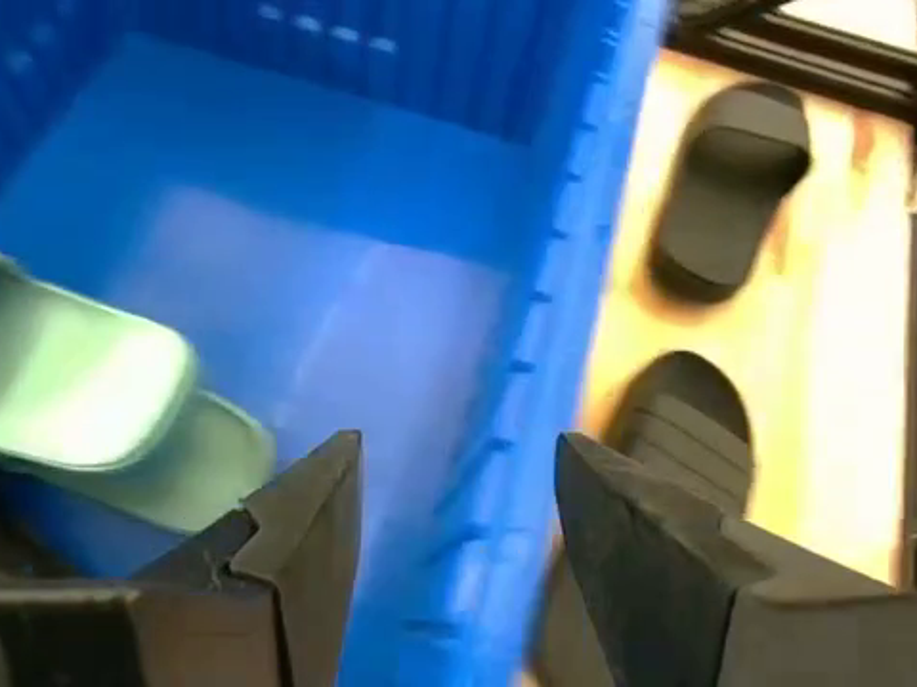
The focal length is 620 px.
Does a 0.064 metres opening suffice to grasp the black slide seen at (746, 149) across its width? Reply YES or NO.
NO
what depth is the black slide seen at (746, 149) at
The black slide seen at (746, 149) has a depth from the camera of 47.6 centimetres.
